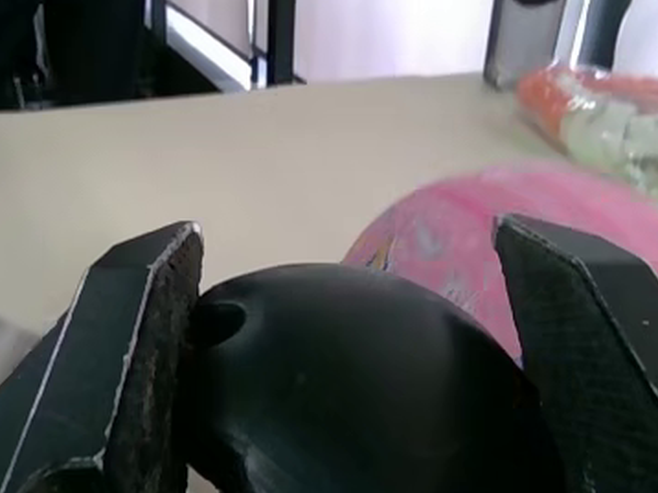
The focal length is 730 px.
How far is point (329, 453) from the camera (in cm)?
6.8
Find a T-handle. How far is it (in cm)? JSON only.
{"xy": [359, 431], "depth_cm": 7.0}
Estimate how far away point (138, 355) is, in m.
0.07
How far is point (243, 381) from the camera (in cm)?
7.5
